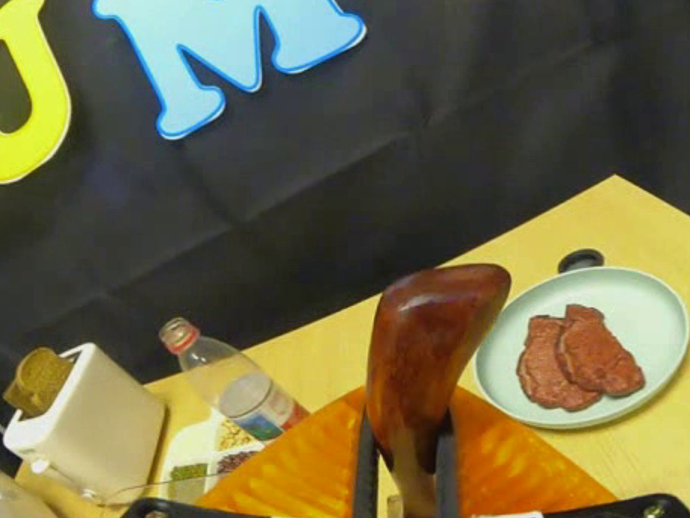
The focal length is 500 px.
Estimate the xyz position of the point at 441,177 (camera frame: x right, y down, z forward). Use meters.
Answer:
(0.148, -0.140, 0.726)

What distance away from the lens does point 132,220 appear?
0.742 m

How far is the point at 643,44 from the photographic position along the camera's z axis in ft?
1.864

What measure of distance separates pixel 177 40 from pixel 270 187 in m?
0.293

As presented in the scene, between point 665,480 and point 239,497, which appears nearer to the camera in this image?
point 239,497

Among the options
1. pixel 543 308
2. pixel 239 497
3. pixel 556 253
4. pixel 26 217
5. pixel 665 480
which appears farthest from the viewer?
pixel 26 217

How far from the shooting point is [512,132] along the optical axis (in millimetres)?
690

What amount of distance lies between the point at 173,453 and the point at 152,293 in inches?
13.25

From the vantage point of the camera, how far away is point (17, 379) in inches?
18.95

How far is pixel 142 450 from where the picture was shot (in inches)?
22.43

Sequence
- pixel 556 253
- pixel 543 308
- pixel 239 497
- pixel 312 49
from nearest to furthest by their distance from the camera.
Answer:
pixel 239 497
pixel 543 308
pixel 556 253
pixel 312 49

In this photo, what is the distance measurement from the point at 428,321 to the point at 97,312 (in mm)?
863

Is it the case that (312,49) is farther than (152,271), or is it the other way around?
(152,271)

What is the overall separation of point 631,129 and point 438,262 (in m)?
0.417

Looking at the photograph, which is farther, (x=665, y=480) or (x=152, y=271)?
(x=152, y=271)

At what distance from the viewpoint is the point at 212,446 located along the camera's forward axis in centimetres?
54.4

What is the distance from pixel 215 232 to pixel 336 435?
0.672 m

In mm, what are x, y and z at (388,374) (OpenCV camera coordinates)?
(9, 30, 107)

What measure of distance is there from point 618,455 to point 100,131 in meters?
0.806

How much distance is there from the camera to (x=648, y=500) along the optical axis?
70mm

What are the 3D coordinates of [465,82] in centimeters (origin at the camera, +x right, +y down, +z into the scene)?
(17.6, -29.3, 65.7)

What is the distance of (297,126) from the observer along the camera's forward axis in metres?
0.686

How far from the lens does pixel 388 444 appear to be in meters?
0.120
